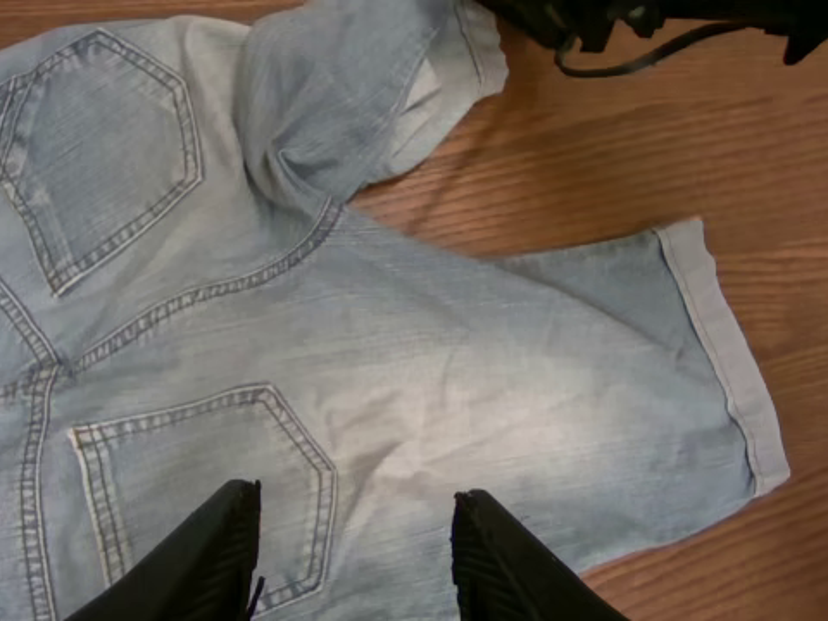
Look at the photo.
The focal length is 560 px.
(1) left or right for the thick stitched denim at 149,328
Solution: left
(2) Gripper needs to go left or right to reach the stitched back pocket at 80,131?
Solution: left
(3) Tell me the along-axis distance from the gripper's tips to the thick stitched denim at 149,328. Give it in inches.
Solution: 8.9 in
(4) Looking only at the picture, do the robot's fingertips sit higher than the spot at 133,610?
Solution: yes
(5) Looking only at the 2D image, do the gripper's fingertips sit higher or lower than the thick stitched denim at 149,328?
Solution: lower
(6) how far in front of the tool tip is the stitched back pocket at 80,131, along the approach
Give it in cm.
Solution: 29.1 cm
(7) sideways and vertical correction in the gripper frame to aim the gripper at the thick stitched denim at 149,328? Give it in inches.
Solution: left 5.0 in, then down 3.4 in
